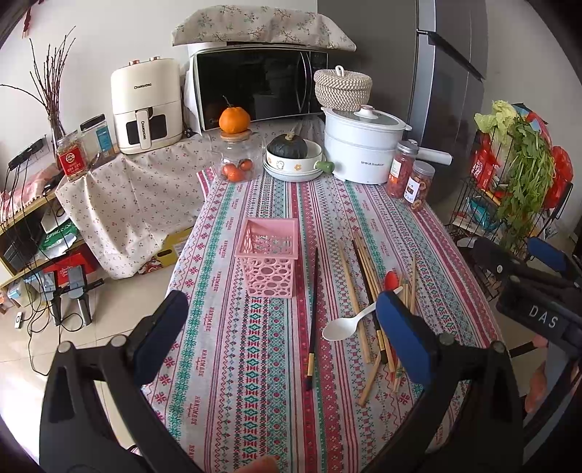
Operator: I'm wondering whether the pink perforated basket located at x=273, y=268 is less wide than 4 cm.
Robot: no
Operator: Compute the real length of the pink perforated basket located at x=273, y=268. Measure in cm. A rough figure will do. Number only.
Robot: 11
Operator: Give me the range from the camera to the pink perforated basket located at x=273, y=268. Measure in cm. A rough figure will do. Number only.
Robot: 28
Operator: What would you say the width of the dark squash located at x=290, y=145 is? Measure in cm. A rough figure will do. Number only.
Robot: 10
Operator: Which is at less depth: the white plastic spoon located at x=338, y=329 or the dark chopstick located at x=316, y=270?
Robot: white plastic spoon
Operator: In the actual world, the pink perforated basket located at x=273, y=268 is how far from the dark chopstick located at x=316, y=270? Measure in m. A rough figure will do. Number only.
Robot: 0.11
